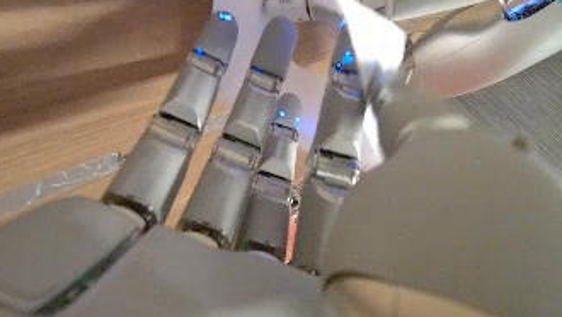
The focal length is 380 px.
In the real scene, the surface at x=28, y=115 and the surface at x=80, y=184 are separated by 7 cm, point to point.
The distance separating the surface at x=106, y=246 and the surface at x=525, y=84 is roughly 191 cm.
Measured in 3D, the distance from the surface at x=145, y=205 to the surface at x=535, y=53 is 19 cm.
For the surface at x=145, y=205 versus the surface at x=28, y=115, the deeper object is the surface at x=28, y=115.
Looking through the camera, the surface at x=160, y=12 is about 18 cm away.
